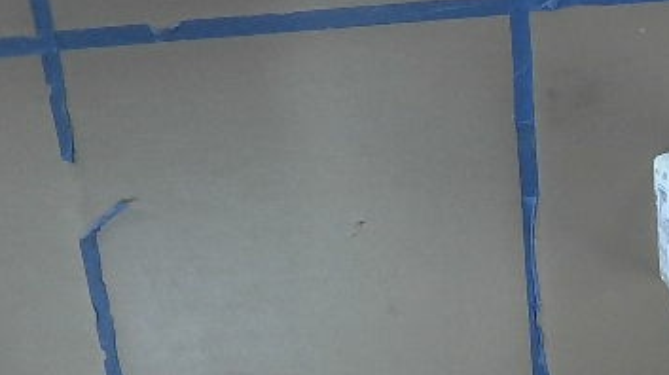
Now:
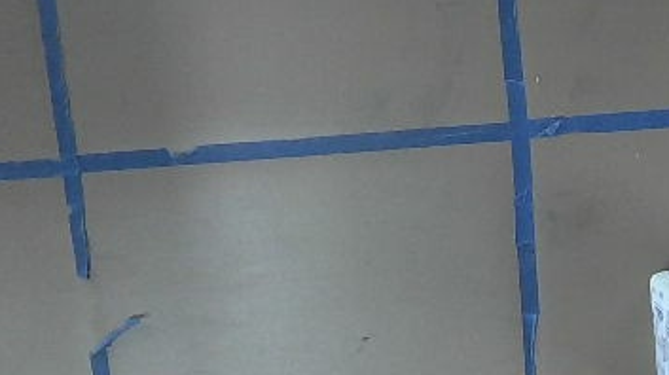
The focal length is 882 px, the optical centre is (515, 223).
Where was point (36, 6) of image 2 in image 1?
out of view
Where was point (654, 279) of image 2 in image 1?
[658, 160]
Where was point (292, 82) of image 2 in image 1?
out of view
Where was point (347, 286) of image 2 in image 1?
[341, 169]
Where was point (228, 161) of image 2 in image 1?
[212, 37]
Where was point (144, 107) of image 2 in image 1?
out of view
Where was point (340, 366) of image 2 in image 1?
[335, 251]
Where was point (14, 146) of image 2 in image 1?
out of view
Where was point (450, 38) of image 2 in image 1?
out of view
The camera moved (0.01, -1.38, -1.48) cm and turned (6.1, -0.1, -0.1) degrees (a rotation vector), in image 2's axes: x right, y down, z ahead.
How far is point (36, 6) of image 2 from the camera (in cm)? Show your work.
In image 1: out of view, so can't triangulate
Estimated depth ≈ 46.7 cm
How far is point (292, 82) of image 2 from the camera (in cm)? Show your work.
In image 1: out of view, so can't triangulate
Estimated depth ≈ 47.1 cm
